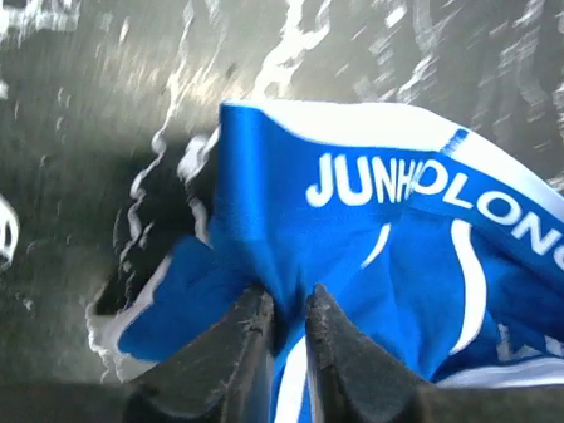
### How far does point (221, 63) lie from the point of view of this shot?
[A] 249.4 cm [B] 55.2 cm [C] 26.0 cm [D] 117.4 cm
C

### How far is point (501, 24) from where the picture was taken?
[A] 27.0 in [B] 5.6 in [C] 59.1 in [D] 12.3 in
D

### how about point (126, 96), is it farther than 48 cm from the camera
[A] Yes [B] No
B

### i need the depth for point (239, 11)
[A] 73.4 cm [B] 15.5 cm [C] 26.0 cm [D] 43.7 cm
C

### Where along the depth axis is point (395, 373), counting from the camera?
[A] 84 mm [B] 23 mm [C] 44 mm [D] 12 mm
A

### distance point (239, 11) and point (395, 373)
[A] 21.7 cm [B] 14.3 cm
A

